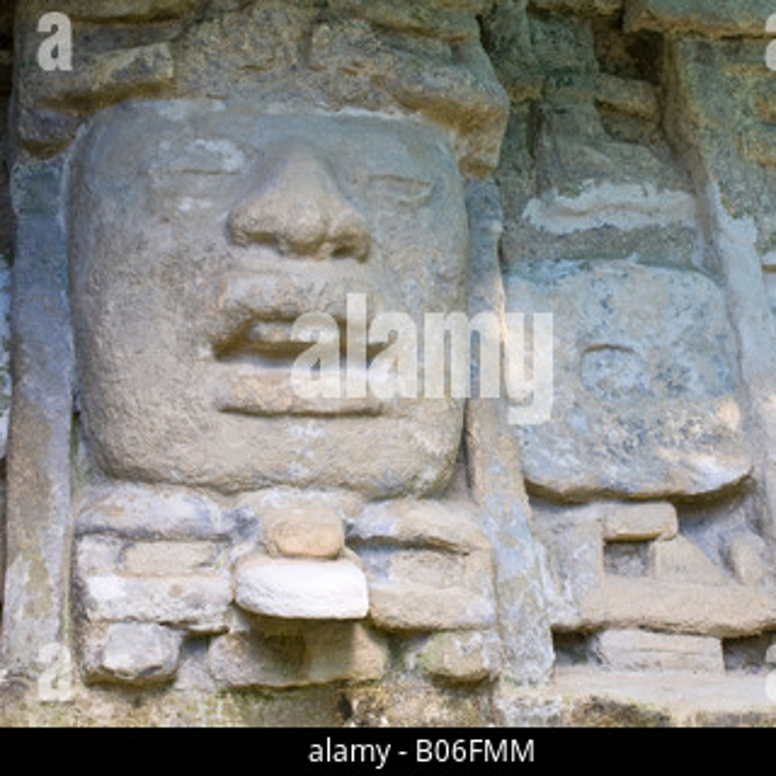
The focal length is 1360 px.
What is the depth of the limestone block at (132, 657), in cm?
231.1
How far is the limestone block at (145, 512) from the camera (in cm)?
246.3
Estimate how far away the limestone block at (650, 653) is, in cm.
278.1
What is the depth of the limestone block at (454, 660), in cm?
245.5
